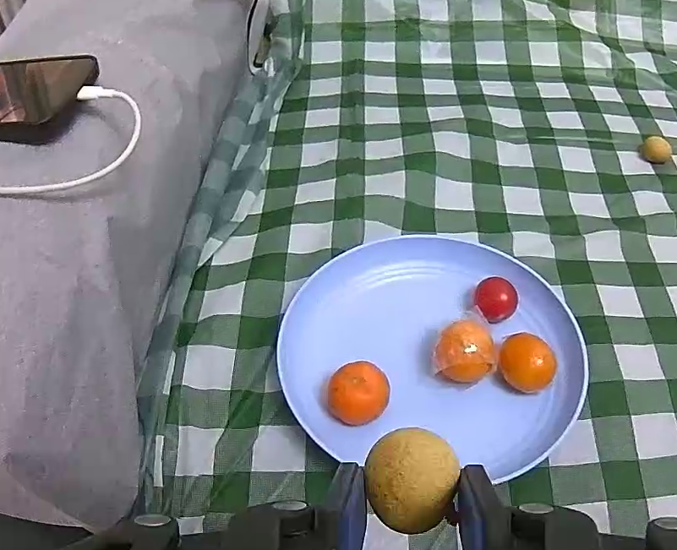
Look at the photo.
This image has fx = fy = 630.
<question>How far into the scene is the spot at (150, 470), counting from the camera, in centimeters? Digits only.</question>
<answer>35.7</answer>
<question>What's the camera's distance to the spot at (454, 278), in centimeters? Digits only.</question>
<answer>44.9</answer>
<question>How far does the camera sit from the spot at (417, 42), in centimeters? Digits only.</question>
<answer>66.8</answer>
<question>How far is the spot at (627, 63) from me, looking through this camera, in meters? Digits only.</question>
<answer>0.636</answer>
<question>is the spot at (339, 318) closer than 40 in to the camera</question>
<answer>yes</answer>
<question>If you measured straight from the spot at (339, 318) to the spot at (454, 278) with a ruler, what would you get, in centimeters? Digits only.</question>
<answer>9.0</answer>
